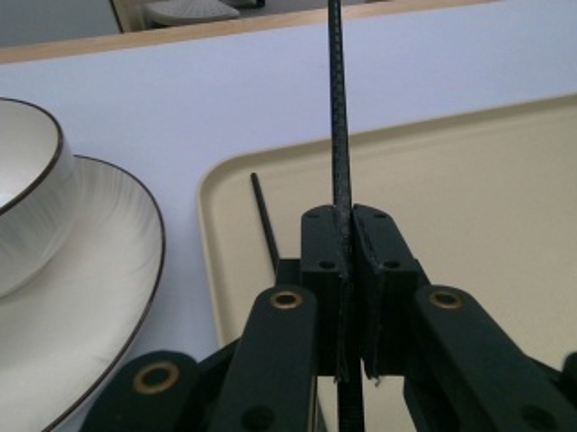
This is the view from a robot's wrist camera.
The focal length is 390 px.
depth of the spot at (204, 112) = 12.6 in
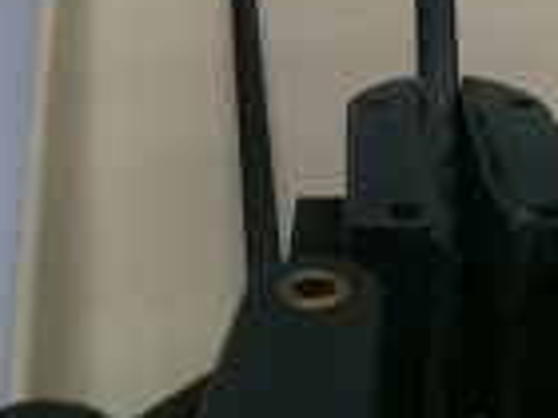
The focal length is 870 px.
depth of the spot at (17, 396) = 4.4 in
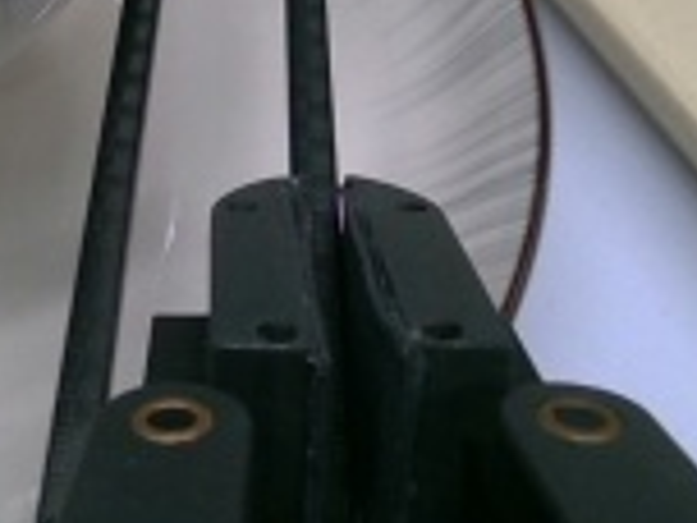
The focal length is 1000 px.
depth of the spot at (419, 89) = 5.8 in
